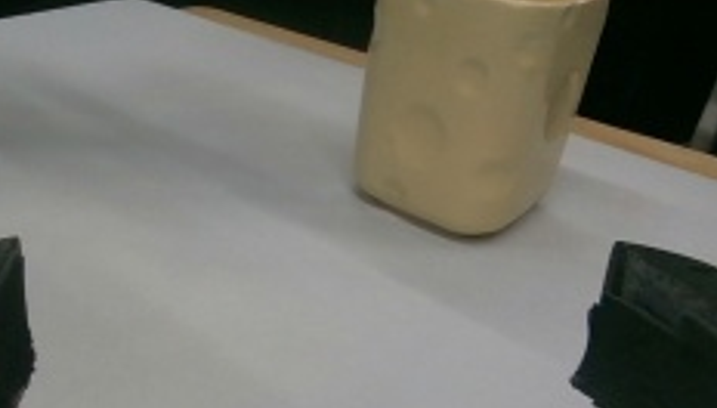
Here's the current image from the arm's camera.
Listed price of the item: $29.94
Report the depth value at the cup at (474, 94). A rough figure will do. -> Roughly 0.30 m.
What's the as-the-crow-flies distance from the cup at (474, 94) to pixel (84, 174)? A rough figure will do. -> Roughly 0.20 m.
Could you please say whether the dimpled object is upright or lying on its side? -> It is upright.
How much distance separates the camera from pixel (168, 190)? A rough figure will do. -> Roughly 0.34 m.
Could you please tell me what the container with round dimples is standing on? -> It is standing on a white surface.
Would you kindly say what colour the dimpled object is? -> It is a pale yellow or cream colour.
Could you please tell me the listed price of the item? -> $29.94
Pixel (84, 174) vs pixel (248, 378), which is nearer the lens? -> Pixel (248, 378).
